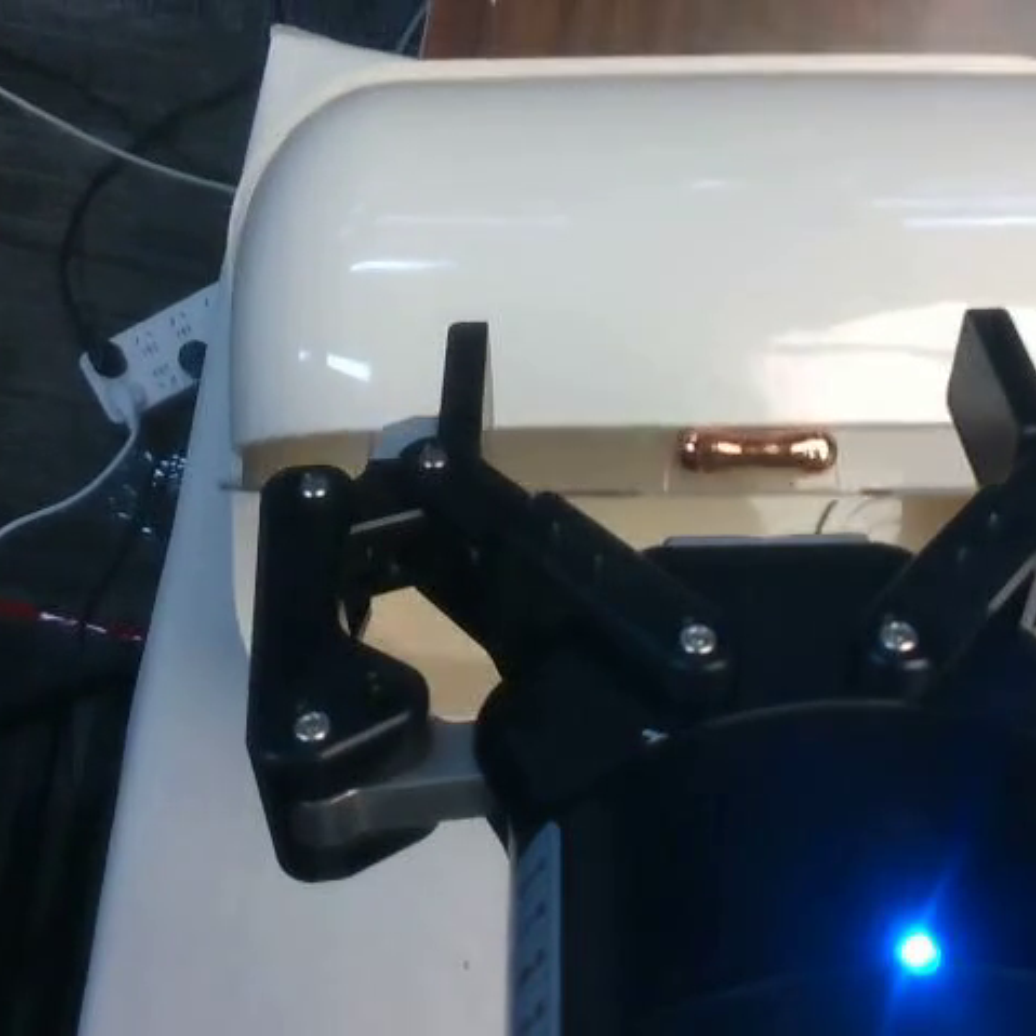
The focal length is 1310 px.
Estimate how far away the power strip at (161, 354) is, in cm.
142.2
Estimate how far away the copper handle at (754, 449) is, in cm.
36.0
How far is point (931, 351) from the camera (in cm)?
37.2
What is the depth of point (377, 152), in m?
0.40
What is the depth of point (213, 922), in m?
0.65
